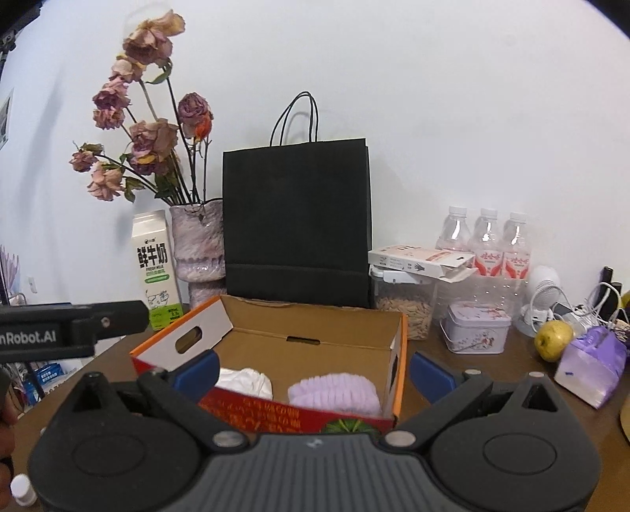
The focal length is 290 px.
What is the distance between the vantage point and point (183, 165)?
540mm

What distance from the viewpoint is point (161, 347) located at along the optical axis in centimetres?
37.2

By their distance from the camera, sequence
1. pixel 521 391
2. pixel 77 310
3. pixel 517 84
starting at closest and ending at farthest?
pixel 521 391 < pixel 77 310 < pixel 517 84

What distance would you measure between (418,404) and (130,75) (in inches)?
26.90

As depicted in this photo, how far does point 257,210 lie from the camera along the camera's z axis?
0.470 m

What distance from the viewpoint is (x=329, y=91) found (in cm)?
47.0

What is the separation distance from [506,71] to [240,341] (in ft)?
2.397

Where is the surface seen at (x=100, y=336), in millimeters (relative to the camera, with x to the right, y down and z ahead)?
(-105, 26, 113)

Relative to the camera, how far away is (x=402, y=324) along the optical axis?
1.314ft

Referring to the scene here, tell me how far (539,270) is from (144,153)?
0.723m

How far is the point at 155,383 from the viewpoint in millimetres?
76

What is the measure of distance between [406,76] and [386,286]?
39.5 cm

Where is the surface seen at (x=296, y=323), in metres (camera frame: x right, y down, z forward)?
(-0.032, 0.066, 0.490)

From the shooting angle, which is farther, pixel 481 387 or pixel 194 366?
pixel 194 366

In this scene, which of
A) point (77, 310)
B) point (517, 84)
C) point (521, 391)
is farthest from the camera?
point (517, 84)

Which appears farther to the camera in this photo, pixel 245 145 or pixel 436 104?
pixel 245 145

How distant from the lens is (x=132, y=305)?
0.141 m

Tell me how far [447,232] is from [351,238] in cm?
19.7

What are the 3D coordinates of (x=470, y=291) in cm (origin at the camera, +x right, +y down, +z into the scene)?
(27.9, 1.3, 47.8)

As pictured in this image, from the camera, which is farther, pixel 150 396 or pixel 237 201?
pixel 237 201

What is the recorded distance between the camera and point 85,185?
684mm

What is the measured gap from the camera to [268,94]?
0.497 metres

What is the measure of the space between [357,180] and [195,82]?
1.556 ft
